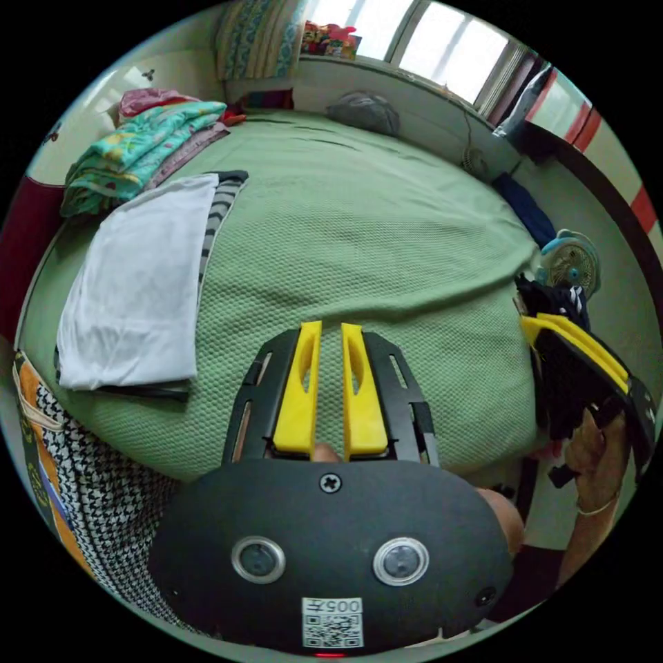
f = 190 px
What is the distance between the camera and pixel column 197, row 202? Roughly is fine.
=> From the lens, pixel column 197, row 202 is about 24 centimeters away.
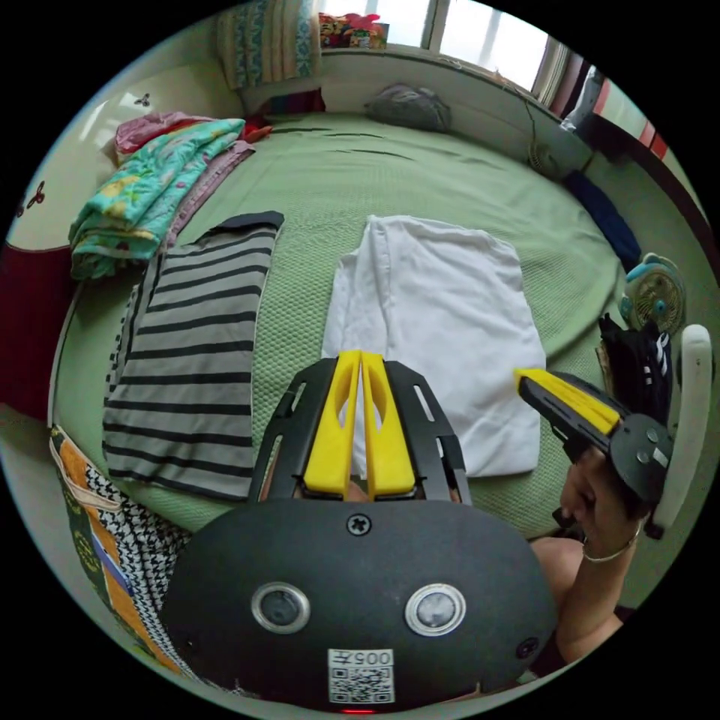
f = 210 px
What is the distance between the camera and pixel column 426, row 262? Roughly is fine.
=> From the lens, pixel column 426, row 262 is about 29 centimeters away.
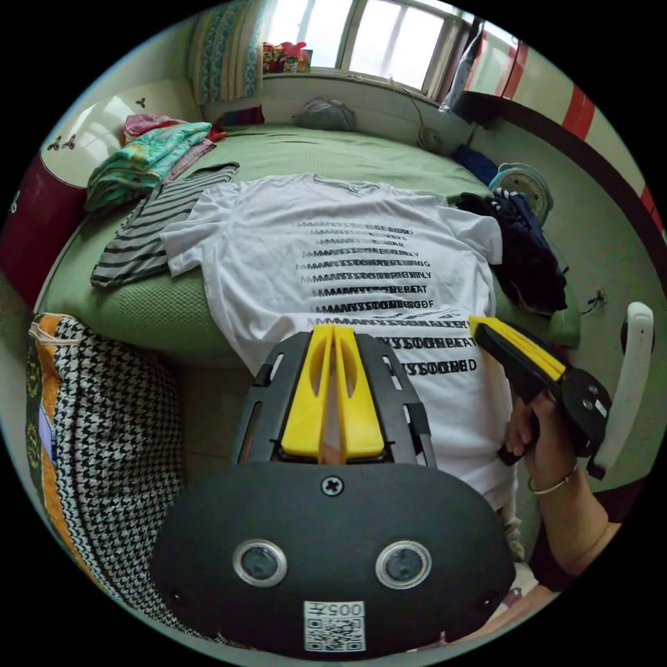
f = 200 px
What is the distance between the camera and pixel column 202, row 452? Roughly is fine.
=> From the lens, pixel column 202, row 452 is about 54 centimeters away.
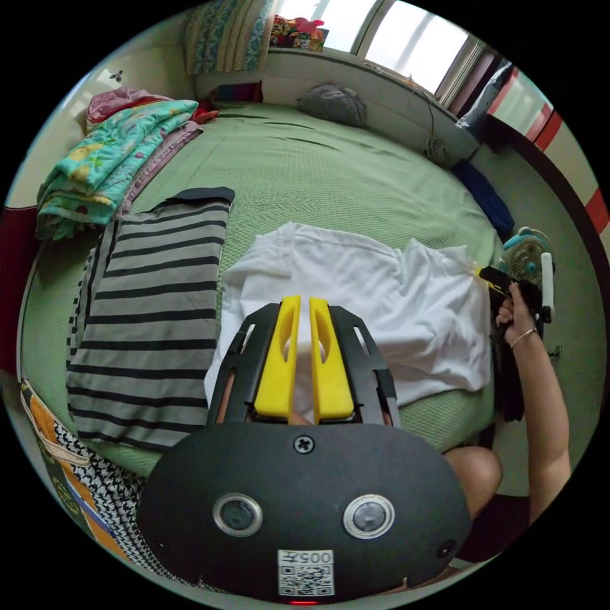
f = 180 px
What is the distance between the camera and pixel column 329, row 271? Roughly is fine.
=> From the lens, pixel column 329, row 271 is about 28 centimeters away.
